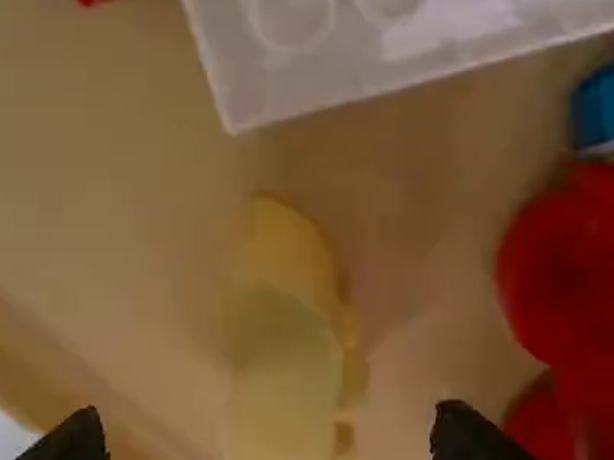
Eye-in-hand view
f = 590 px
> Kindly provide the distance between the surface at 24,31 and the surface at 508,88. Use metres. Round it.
approx. 0.09 m
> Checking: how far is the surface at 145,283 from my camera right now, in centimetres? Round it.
approx. 13 cm
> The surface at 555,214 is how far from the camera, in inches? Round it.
approx. 4 in
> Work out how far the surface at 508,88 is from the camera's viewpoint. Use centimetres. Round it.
approx. 11 cm
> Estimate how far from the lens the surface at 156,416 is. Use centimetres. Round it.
approx. 15 cm
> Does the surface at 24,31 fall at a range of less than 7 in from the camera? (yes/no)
yes
